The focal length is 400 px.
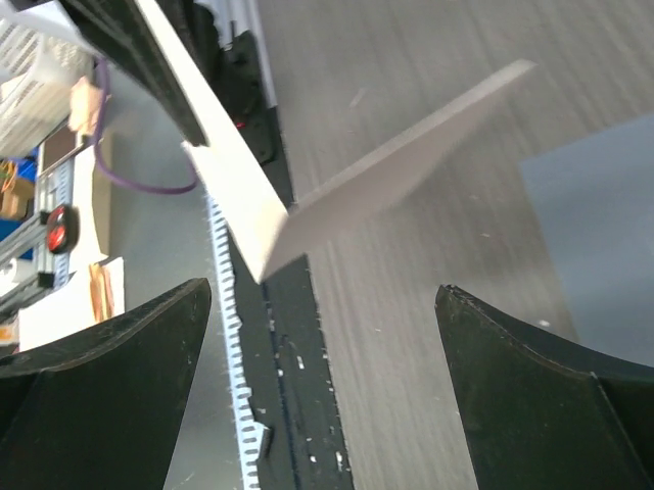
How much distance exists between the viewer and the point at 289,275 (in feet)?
1.386

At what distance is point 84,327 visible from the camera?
55.7 centimetres

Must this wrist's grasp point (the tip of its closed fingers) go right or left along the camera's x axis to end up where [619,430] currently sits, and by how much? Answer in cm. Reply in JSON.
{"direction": "right", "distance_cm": 4.5}

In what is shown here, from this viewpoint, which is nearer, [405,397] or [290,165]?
[405,397]

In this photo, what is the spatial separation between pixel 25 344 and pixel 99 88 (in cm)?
46.2

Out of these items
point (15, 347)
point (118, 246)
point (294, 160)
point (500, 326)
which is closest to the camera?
point (500, 326)

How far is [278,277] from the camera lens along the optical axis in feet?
1.410

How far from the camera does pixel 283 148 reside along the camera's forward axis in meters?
0.463

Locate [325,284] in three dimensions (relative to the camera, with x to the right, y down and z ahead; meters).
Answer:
(-0.003, 0.040, 0.400)

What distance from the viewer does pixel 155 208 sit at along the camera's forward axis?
0.568 m

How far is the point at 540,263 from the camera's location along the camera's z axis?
0.996 ft

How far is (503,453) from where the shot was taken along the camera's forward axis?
94 millimetres

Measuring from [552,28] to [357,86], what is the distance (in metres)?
0.183

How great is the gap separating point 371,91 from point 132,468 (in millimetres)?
394

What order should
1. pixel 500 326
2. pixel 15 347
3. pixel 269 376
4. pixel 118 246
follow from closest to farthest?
pixel 500 326, pixel 269 376, pixel 118 246, pixel 15 347

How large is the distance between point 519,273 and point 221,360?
12.71 inches

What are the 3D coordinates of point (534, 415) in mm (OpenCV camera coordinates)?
(42, 35, 80)

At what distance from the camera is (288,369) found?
0.404 meters

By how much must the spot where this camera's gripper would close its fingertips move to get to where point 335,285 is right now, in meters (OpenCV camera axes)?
(0.010, 0.022, 0.245)

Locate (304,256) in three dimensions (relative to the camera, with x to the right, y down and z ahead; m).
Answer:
(-0.026, 0.013, 0.418)

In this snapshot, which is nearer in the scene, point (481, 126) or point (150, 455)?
point (150, 455)

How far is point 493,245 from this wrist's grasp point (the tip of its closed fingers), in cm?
22.2

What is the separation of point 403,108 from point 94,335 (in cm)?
35.8

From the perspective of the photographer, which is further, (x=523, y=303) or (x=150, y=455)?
(x=523, y=303)

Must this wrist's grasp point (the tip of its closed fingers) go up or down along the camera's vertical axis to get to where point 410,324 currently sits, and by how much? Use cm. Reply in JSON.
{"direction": "down", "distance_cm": 5.1}

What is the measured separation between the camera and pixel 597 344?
0.275 m

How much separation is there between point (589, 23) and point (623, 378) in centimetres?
36.1
